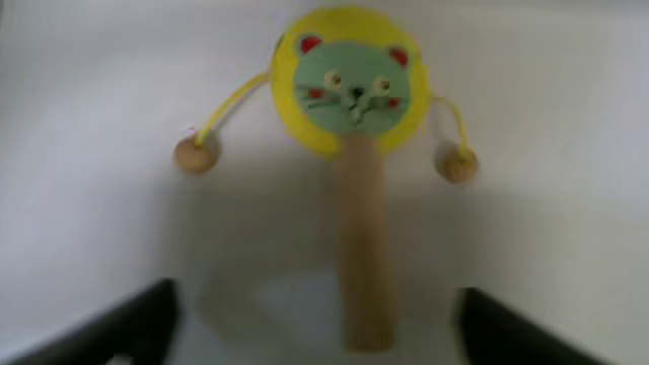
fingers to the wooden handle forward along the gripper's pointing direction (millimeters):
10
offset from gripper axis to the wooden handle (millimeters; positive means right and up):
12, 7
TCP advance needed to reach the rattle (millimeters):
39
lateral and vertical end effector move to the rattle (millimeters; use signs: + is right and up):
10, 47
